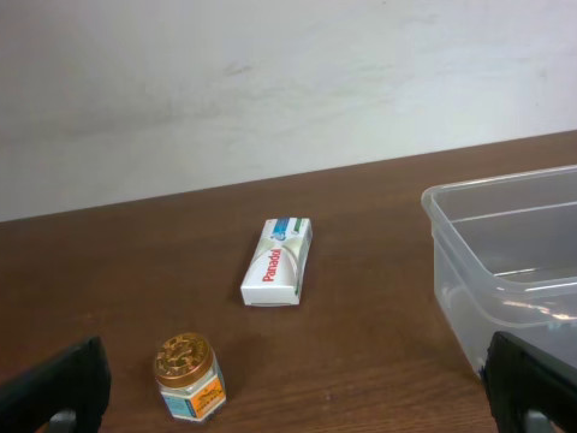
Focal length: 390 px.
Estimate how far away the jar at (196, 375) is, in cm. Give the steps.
Real span ≈ 3.8 cm
Edges: (160, 389), (218, 368)
Span in pixels = √((218 − 160)² + (389 − 368)²) = 62 px
Depth = focal length × real span ÷ span in pixels = 390 × 3.8 ÷ 62 = 23.9 cm
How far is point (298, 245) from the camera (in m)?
0.40
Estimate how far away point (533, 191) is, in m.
0.32
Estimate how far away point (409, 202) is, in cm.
49.8
